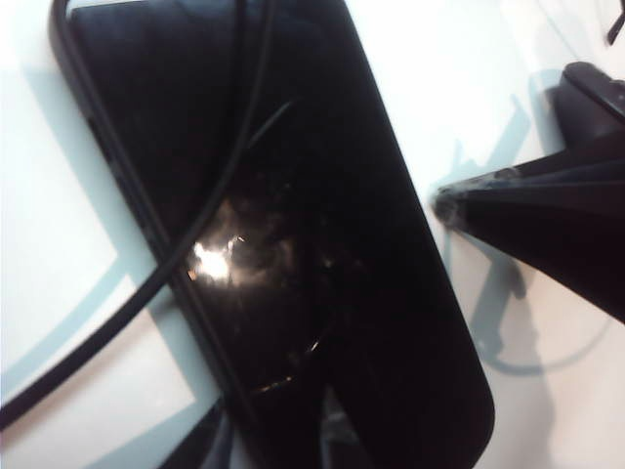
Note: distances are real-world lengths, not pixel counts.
The distance separating pixel <434, 20> and pixel <49, 48> is roughly 138 mm.
A string stretched from pixel <125, 207> to pixel <363, 312> would measure 62 mm.
Along the camera's viewing axis, pixel <208, 176> is 95 mm out.
By my estimate, pixel <535, 355> is 193 mm from the camera.
As the crow flies, pixel <535, 355> to pixel <208, 176> is 165 mm.
The image puts pixel <363, 312> at a depth of 116 mm.
From where the picture was taken, pixel <49, 48> is about 91 mm away.
